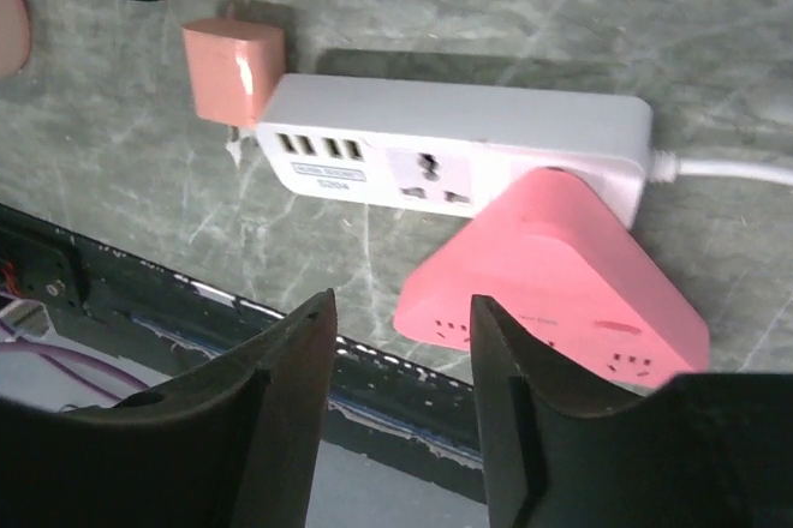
> Cropping in from just one edge, from which edge, bottom or top, would the salmon adapter located at x=230, y=70 survive longer than the pink triangular socket located at x=554, y=270?
bottom
> If the robot turned its wrist camera as little as possible so that the salmon adapter located at x=230, y=70 ended up dead centre, would it turn left or right?
left
> Scanning the image column by column from right to left, which do you reach first, the salmon adapter located at x=230, y=70 or the pink triangular socket located at x=554, y=270?
the pink triangular socket
> A puck slides from the pink triangular socket located at x=554, y=270 horizontally toward the left border of the image. Will it go over the image's central vertical line?
yes
